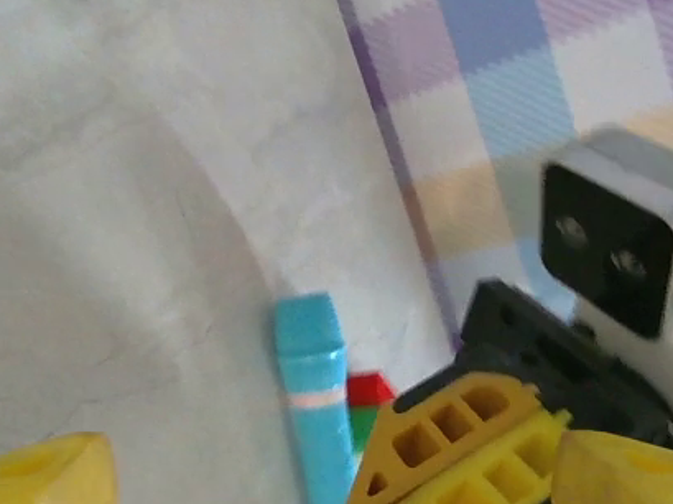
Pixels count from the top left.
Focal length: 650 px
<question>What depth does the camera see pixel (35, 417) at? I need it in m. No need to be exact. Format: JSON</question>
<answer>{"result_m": 0.29}</answer>
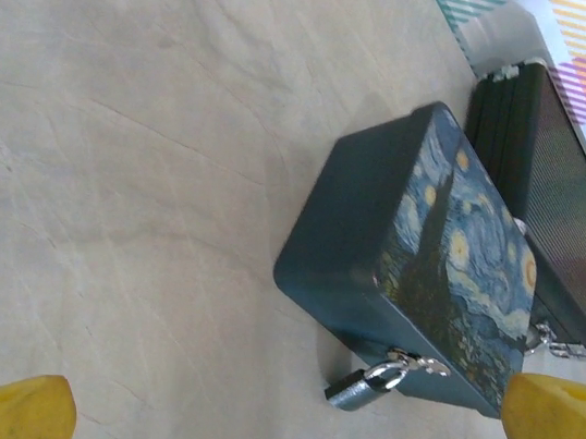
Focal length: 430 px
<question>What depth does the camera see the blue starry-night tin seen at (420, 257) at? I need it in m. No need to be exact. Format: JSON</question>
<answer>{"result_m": 0.22}</answer>
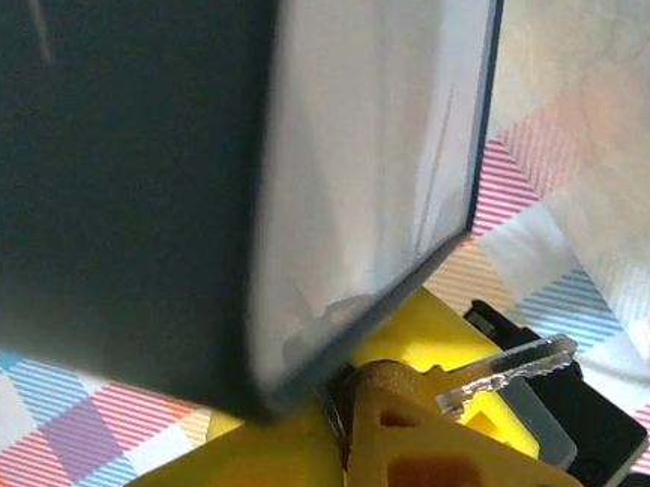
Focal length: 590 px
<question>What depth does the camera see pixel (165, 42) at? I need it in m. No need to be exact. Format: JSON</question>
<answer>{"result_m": 0.07}</answer>
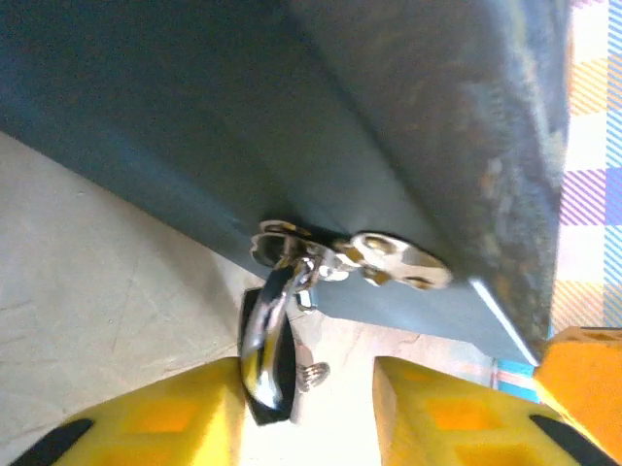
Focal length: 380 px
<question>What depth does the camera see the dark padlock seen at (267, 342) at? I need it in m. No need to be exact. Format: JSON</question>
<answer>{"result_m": 0.08}</answer>
